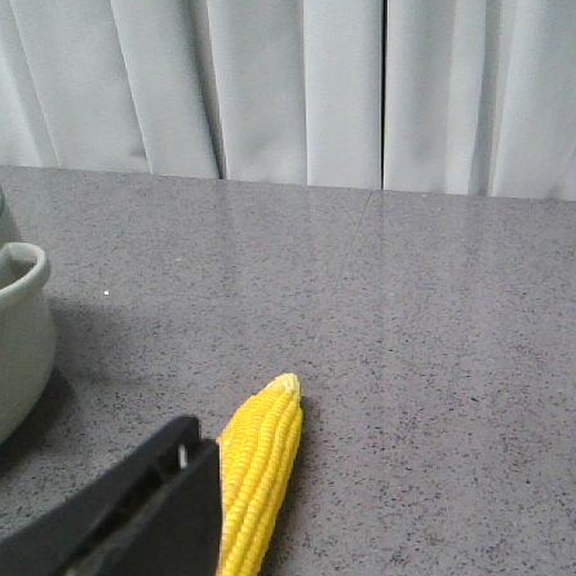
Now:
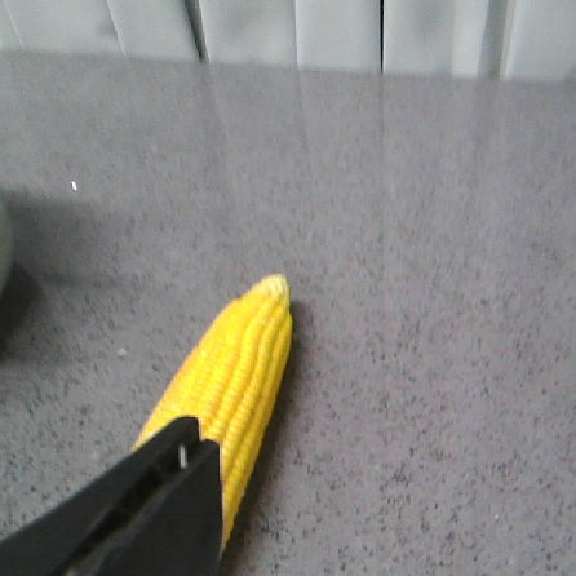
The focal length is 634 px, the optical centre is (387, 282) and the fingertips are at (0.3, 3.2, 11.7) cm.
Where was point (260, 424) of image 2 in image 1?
[274, 506]
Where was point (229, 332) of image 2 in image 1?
[248, 423]
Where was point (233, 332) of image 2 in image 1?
[251, 423]
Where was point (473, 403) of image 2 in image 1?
[464, 491]
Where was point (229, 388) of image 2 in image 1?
[249, 472]
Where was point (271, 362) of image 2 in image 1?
[285, 450]
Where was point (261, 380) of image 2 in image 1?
[276, 466]
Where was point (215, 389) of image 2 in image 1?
[236, 473]
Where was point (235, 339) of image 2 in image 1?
[254, 428]
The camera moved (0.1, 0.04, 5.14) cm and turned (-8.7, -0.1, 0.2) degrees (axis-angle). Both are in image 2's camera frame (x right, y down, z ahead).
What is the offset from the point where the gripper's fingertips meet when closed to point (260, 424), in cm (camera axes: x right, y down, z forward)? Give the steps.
In image 1: (274, 506)
Lens distortion: small
With the camera's turn undone = (274, 506) rotated by (8.7, 0.1, -0.2) degrees = (280, 403)
Parallax in y = 403 - 424 = -21 px
Pixels from centre = 403 - 282 = 121 px
Depth = (focal length × move down - pixels from centre × move ahead) / parallax = (634 × 0.04 - 121 × 5.14) / (-21) = (25.36 - 621.94) / (-21) = -596.58 / (-21) = 28.4 cm
Right of the camera = (x - centre x) × depth / focal length = (260 - 387) × 28.4 / 634 = -5.7 cm
Down from the camera = (y - centre y) × depth / focal length = (424 - 282) × 28.4 / 634 = 6.4 cm
From the fingertips = (right, down, depth) - fingertips = (-5.7, 6.4, 28.4) - (0.3, 3.2, 11.7) = (-6.0, 3.2, 16.7) cm
Is that point where the fingertips would close? no
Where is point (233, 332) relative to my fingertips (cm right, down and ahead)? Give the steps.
In image 1: (251, 423)
Lens distortion: small, but there's too little parallax to triangulate reliably
Depth ≈ 31.1 cm
Right of the camera = (x - centre x) × depth / focal length = (233 - 387) × 31.1 / 634 = -7.6 cm
Down from the camera = (y - centre y) × depth / focal length = (332 - 282) × 31.1 / 634 = 2.5 cm
From the fingertips = (right, down, depth) - fingertips = (-7.6, 2.5, 31.1) - (0.3, 3.2, 11.7) = (-7.9, -0.7, 19.4) cm
Is that point where the fingertips would close? no
